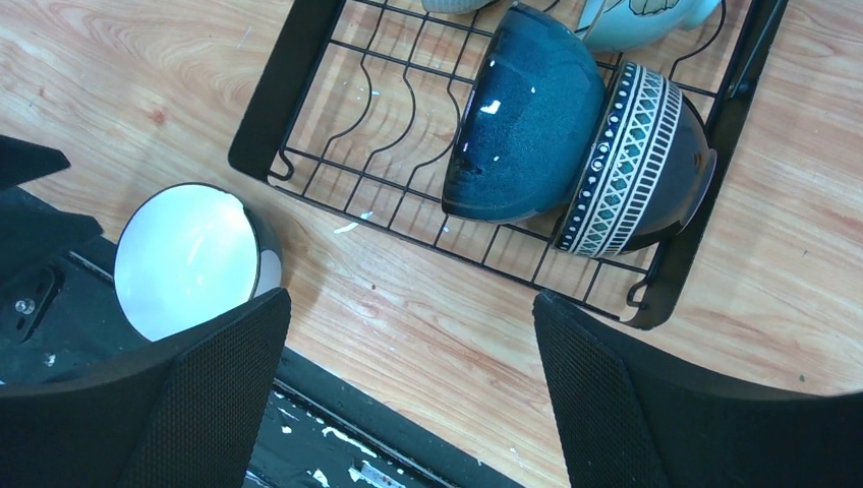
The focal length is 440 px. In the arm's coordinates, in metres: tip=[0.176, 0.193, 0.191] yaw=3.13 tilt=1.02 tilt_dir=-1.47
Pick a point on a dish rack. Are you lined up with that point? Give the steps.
Dish rack: pixel (346, 137)
Where the gripper would land if it went straight down: (463, 302)
Gap right in the image ≈ -0.093 m
Gap up in the image ≈ 0.130 m
Image right, in the arm's axes = (cos(yaw), sin(yaw)) = (cos(3.13), sin(3.13)) = (-1.000, 0.012)
Image up, in the arm's axes = (-sin(yaw), cos(yaw)) = (-0.012, -1.000)
Move = gap right · image right + gap up · image up = -0.093 · (-1.000, 0.012) + 0.130 · (-0.012, -1.000) = (0.091, -0.131) m
New position = tip + move = (0.176, 0.193) + (0.091, -0.131) = (0.267, 0.062) m
Length of the move = √(0.091² + (-0.131)²) = 0.160 m
Lined up (within 0.02 m)? 0.160 ≥ 0.02, so no
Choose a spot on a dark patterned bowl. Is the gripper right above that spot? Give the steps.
Dark patterned bowl: pixel (651, 163)
Where the gripper would land if it went straight down: (463, 302)
Gap right in the image ≈ 0.099 m
Gap up in the image ≈ 0.063 m
Image right, in the arm's axes = (cos(yaw), sin(yaw)) = (cos(3.13), sin(3.13)) = (-1.000, 0.012)
Image up, in the arm's axes = (-sin(yaw), cos(yaw)) = (-0.012, -1.000)
Move = gap right · image right + gap up · image up = 0.099 · (-1.000, 0.012) + 0.063 · (-0.012, -1.000) = (-0.100, -0.062) m
New position = tip + move = (0.176, 0.193) + (-0.100, -0.062) = (0.076, 0.131) m
Length of the move = √((-0.100)² + (-0.062)²) = 0.118 m
Lined up (within 0.02 m)? 0.118 ≥ 0.02, so no
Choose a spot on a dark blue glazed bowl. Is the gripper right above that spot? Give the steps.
Dark blue glazed bowl: pixel (534, 104)
Where the gripper would land if it went straight down: (463, 302)
Gap right in the image ≈ 0.046 m
Gap up in the image ≈ 0.088 m
Image right, in the arm's axes = (cos(yaw), sin(yaw)) = (cos(3.13), sin(3.13)) = (-1.000, 0.012)
Image up, in the arm's axes = (-sin(yaw), cos(yaw)) = (-0.012, -1.000)
Move = gap right · image right + gap up · image up = 0.046 · (-1.000, 0.012) + 0.088 · (-0.012, -1.000) = (-0.047, -0.087) m
New position = tip + move = (0.176, 0.193) + (-0.047, -0.087) = (0.129, 0.106) m
Length of the move = √((-0.047)² + (-0.087)²) = 0.099 m
Lined up (within 0.02 m)? 0.099 ≥ 0.02, so no
